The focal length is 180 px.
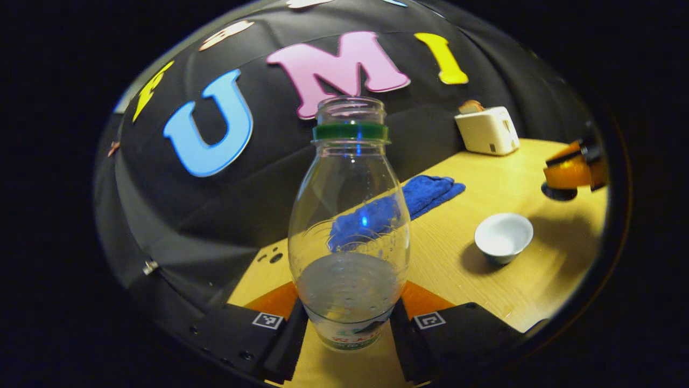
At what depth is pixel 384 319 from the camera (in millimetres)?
81

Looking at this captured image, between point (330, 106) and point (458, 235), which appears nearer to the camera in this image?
point (330, 106)

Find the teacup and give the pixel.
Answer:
(503, 237)

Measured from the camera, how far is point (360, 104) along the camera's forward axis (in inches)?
2.82

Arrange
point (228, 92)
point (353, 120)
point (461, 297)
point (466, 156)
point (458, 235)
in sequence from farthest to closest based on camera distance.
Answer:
point (466, 156) > point (228, 92) > point (458, 235) > point (461, 297) > point (353, 120)

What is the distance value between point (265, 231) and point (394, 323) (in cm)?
50.2

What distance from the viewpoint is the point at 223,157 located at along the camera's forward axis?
0.368 m

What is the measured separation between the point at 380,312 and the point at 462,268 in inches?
6.62

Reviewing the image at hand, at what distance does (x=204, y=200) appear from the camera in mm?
407

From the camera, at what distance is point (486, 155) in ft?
1.342

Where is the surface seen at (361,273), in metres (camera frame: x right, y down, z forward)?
(0.008, 0.042, 0.075)

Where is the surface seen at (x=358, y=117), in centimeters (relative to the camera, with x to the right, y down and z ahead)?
(0.6, -4.1, 7.2)

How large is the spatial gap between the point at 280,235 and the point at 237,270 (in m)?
0.256

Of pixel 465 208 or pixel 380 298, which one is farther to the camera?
pixel 465 208

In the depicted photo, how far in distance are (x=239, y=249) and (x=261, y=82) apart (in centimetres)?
59.4

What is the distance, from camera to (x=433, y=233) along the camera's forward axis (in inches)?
10.39

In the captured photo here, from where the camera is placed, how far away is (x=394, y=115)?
41.3 cm

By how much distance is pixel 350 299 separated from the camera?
0.250 ft
